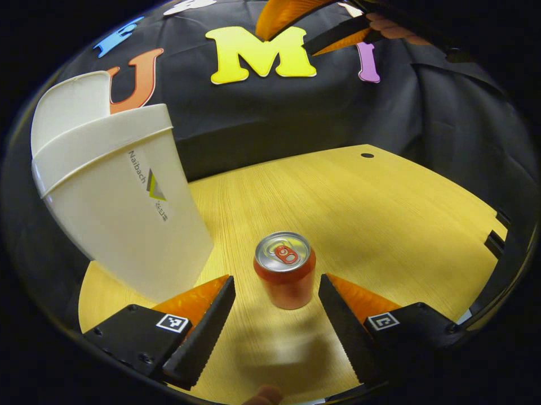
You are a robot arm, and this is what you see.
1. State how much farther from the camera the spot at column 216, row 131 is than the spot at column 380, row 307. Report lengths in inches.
Approximately 16 in.
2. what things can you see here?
a red drink can, a white bin, a wooden table, colourful letters, a dark cloth backdrop and gripper fingers
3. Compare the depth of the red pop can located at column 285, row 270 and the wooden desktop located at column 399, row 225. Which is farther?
The wooden desktop.
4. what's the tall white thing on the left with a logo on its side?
a plastic bin
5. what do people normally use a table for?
it gives you a flat surface to put things on or work at.
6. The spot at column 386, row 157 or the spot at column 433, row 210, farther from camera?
The spot at column 386, row 157.
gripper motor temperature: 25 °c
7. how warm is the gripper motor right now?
25 °c
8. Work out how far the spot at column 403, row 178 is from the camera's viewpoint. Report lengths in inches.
Approximately 17 in.
